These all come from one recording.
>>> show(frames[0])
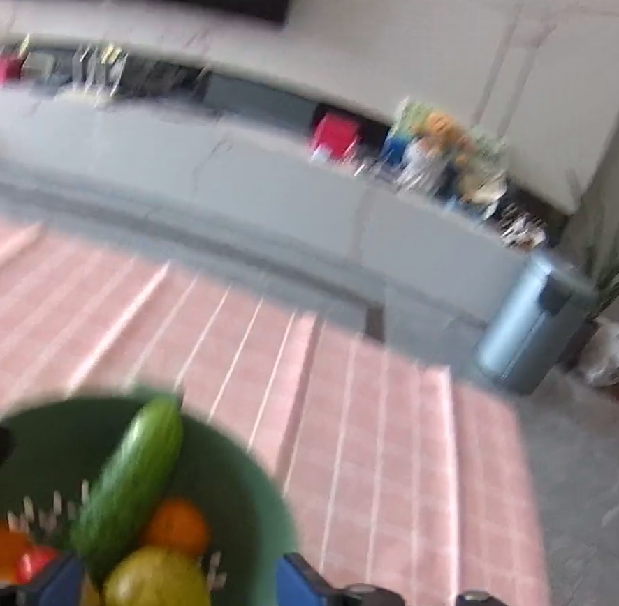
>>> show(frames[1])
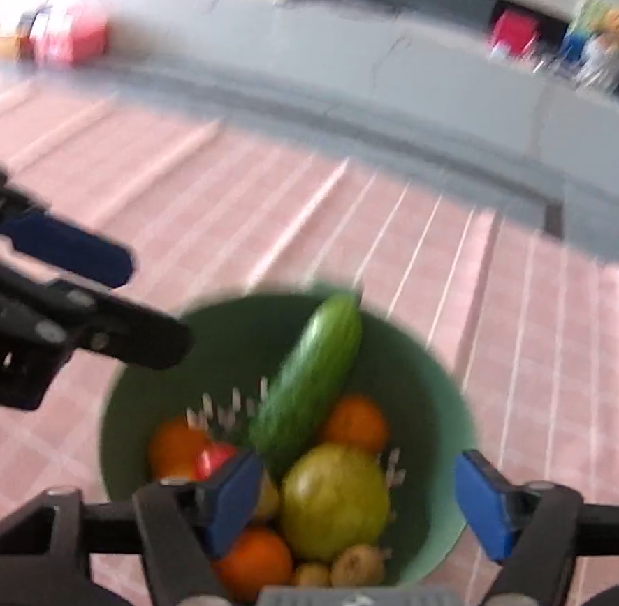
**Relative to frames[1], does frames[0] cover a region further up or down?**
up

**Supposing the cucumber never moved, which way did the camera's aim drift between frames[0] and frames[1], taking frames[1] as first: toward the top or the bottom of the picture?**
the top

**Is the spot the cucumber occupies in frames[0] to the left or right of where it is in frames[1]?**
left

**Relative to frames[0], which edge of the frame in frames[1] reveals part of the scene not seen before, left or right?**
left

